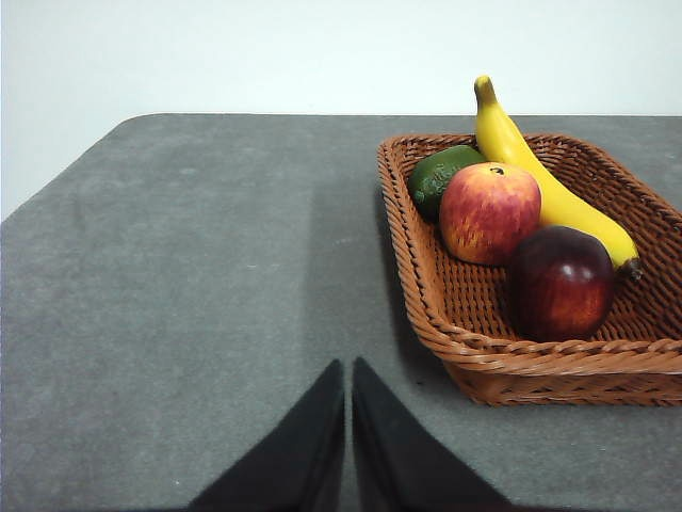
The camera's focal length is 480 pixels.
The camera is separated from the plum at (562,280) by 0.26m.
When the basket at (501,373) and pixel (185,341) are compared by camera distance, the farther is pixel (185,341).
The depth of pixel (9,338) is 0.30m.
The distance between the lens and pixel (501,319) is 0.31m.
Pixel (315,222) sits 0.43m from the camera.
